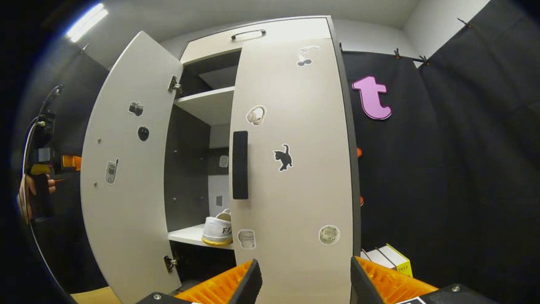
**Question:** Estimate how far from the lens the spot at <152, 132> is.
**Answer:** 0.477 metres

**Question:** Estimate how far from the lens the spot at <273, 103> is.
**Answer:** 0.441 metres

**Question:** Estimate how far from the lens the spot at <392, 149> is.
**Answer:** 0.762 metres

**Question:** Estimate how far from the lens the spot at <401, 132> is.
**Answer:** 0.766 metres

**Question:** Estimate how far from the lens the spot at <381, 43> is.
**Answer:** 1.342 metres

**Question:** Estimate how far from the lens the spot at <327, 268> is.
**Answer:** 0.330 metres

